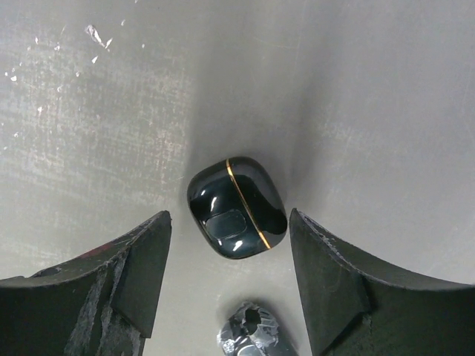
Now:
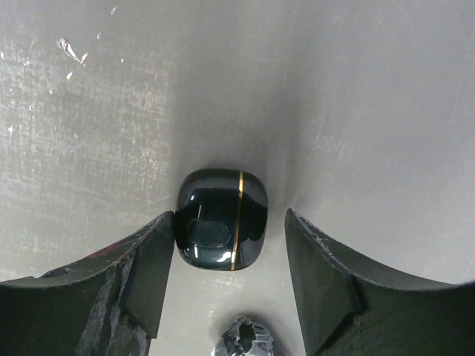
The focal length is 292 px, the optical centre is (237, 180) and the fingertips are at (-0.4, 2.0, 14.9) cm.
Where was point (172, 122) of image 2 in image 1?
[187, 105]
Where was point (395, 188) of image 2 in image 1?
[403, 177]
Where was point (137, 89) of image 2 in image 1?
[156, 73]
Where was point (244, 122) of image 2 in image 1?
[256, 107]
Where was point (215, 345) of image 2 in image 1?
[221, 328]
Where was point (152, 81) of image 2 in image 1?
[170, 66]
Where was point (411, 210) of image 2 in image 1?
[420, 200]
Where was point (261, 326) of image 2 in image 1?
[267, 312]
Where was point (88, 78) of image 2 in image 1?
[112, 62]
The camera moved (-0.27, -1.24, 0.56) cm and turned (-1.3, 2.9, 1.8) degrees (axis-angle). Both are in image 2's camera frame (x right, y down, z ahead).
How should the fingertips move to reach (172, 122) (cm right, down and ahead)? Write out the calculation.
Match in image 1: (187, 105)
Lens distortion: small
Without the rotation = (187, 105) rotated by (1.3, -2.9, -1.8) degrees = (169, 99)
Parallax in y = 99 - 122 = -23 px
Pixels from centre = 99 - 180 = -81 px
Depth = (focal length * move down - pixels from centre * move ahead) / parallax = (292 * (-1.24) - (-81) * 0.56) / (-23) = (-362.08 - (-45.36)) / (-23) = -316.72 / (-23) = 13.8 cm
Right of the camera = (x - centre x) * depth / focal length = (172 - 237) * 13.8 / 292 = -3.1 cm
Down from the camera = (y - centre y) * depth / focal length = (122 - 180) * 13.8 / 292 = -2.7 cm
Offset = (right, down, depth) - fingertips = (-3.1, -2.7, 13.8) - (-0.4, 2.0, 14.9) = (-2.7, -4.7, -1.1) cm
Between the fingers? no
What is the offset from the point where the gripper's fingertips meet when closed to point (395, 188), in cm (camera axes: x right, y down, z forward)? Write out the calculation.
Match in image 1: (403, 177)
Lens distortion: small
Without the rotation = (403, 177) rotated by (1.3, -2.9, -1.8) degrees = (384, 166)
Parallax in y = 166 - 188 = -22 px
Pixels from centre = 166 - 180 = -14 px
Depth = (focal length * move down - pixels from centre * move ahead) / parallax = (292 * (-1.24) - (-14) * 0.56) / (-22) = (-362.08 - (-7.84)) / (-22) = -354.24 / (-22) = 16.1 cm
Right of the camera = (x - centre x) * depth / focal length = (395 - 237) * 16.1 / 292 = 8.7 cm
Down from the camera = (y - centre y) * depth / focal length = (188 - 180) * 16.1 / 292 = 0.4 cm
Offset = (right, down, depth) - fingertips = (8.7, 0.4, 16.1) - (-0.4, 2.0, 14.9) = (9.1, -1.6, 1.2) cm
Between the fingers? no
